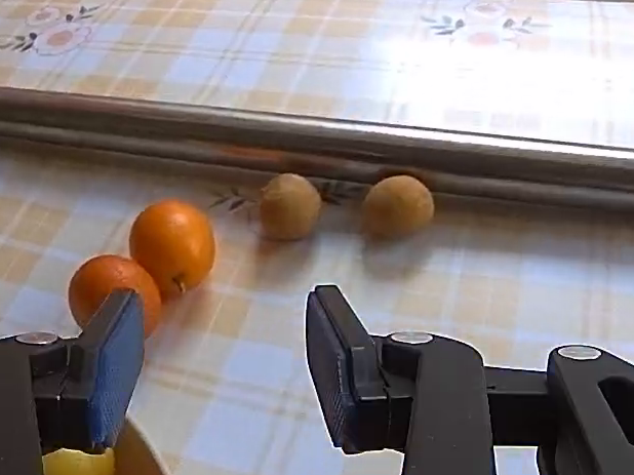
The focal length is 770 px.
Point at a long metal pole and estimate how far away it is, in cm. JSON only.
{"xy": [616, 183], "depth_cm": 28.6}
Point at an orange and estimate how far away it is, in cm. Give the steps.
Location: (170, 238)
Opposite edges: (148, 206), (203, 280)
Size in the image = sqrt((203 - 148)**2 + (280 - 206)**2) = 92 px
True size ~ 3.8 cm
Distance from the camera = focal length * true size / size in the image = 770 * 3.8 / 92 = 31.8 cm
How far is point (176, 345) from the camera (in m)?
0.297
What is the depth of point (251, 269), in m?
0.321
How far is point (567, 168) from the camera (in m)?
0.294
